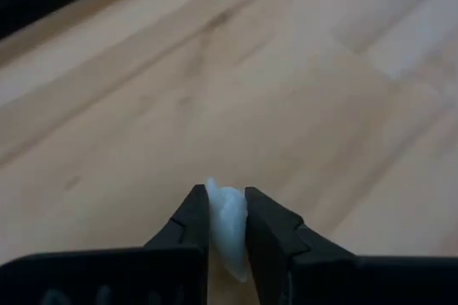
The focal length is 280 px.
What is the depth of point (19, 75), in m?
0.130
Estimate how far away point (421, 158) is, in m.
0.119
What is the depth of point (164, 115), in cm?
12.4
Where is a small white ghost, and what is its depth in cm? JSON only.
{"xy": [226, 198], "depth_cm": 10.2}
